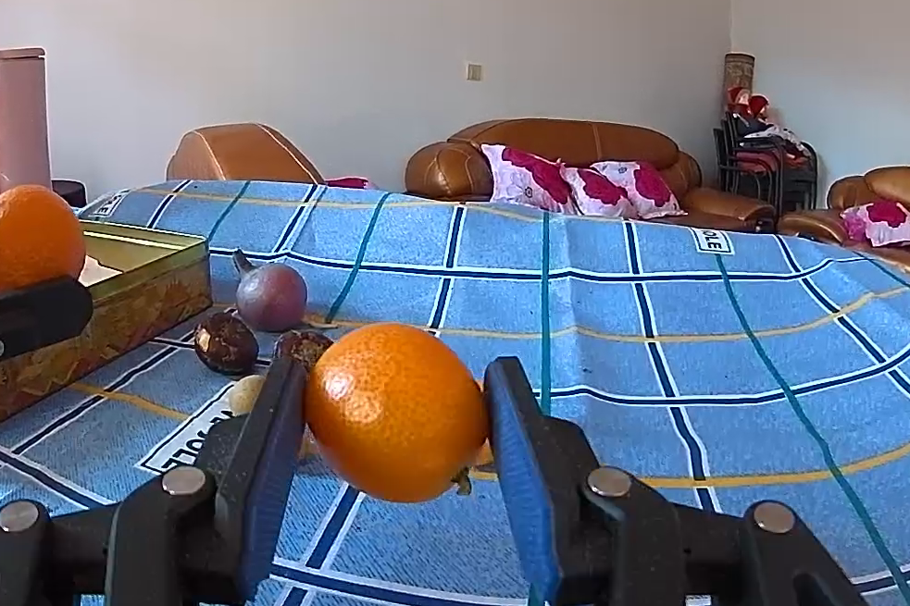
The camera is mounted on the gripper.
[request] To pick up the small orange fruit at x=396, y=413, how wide is it across? Roughly is fine. Tell me briefly.
[reply] 3 centimetres
[request] Which lies at the greater depth: the small orange fruit at x=396, y=413 or the purple fruit at x=273, y=291? Tell me briefly.
[reply] I'd go with the purple fruit.
[request] Any idea how far the purple fruit at x=273, y=291 is from the small orange fruit at x=396, y=413? Roughly is fine. Tell me briefly.
[reply] ~28 centimetres
